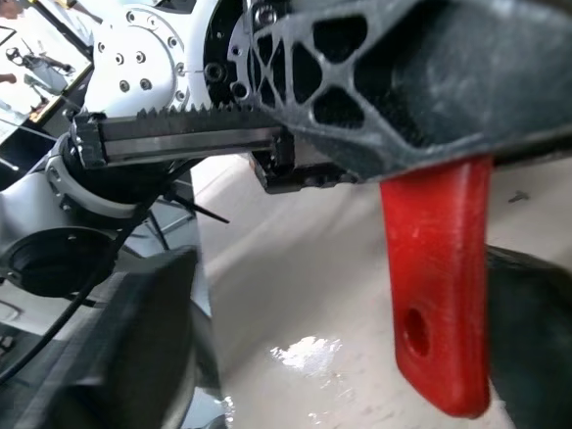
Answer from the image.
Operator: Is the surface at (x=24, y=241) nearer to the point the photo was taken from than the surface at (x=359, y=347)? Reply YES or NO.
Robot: NO
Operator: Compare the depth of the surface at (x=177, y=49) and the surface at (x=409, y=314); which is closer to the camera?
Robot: the surface at (x=409, y=314)
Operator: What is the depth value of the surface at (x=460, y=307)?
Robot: 2.4 inches
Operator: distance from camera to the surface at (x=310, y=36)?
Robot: 2.5 inches
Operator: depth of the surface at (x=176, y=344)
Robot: 3.2 inches
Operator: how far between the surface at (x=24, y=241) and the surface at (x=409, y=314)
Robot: 9.2 inches
